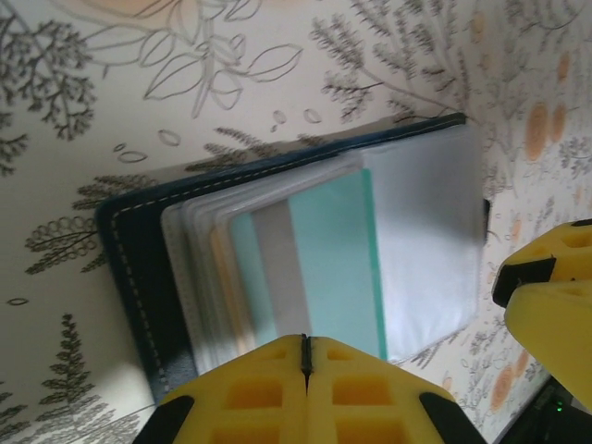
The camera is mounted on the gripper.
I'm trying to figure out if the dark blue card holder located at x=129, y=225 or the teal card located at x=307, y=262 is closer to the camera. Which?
The dark blue card holder.

